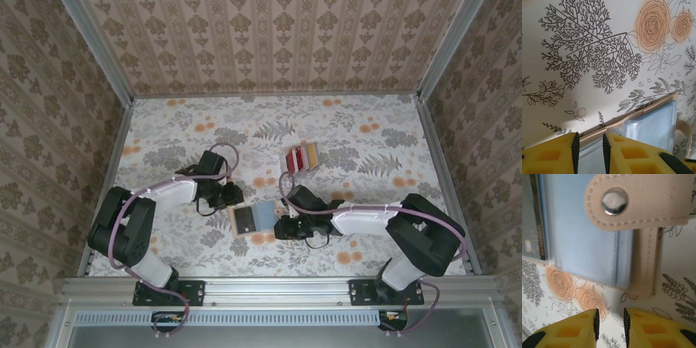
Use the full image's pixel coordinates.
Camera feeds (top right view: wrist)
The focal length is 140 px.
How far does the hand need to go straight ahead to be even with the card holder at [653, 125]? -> about 0.047 m
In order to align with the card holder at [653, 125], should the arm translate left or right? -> right
